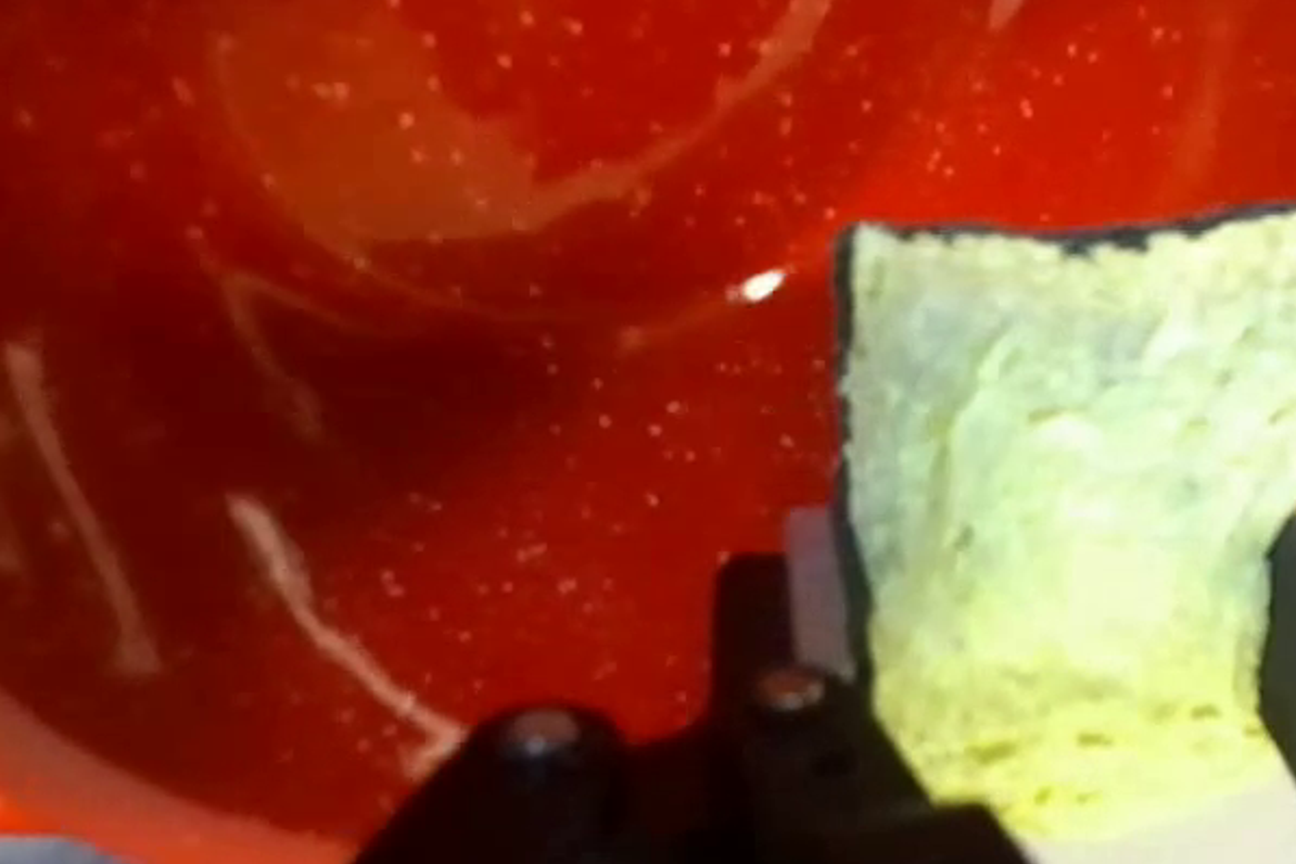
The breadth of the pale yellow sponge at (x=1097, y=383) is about 1.8 inches.
